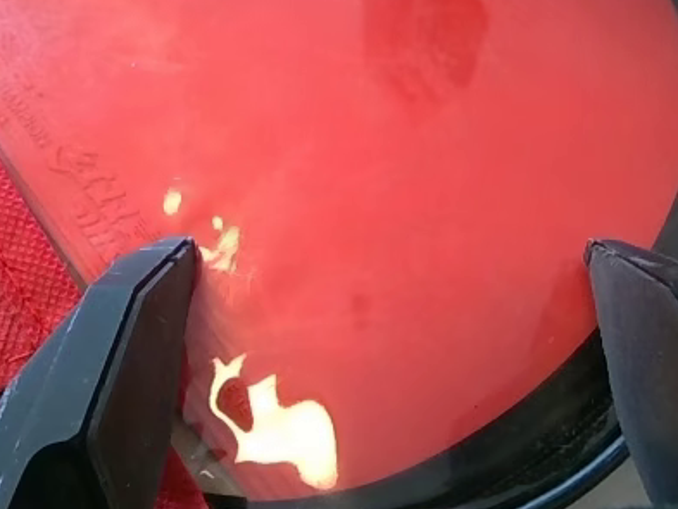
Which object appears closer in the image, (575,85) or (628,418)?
(628,418)

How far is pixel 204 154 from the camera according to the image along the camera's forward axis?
127 mm

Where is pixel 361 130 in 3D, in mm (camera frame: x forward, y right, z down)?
(133, 5, -25)

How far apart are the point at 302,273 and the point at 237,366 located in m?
0.020

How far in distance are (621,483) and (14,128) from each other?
12.9cm

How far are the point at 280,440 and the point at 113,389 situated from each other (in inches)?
1.70

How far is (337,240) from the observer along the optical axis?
4.97 inches

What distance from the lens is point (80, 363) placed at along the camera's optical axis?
0.081 m

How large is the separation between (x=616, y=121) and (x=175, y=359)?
0.336 ft

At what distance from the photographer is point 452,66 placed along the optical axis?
5.52 inches

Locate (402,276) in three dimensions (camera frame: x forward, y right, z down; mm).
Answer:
(126, 12, 4)

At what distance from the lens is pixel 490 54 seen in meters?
0.142

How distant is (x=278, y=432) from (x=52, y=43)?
8.6 centimetres

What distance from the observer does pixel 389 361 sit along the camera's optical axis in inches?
4.79

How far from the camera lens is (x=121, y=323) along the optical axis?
0.089m

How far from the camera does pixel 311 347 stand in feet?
0.396

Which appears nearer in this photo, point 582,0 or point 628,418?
point 628,418

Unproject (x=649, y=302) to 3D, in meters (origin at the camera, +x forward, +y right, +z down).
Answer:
(0.098, 0.045, 0.007)

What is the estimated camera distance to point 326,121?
13.3cm

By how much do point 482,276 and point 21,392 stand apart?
0.082 meters
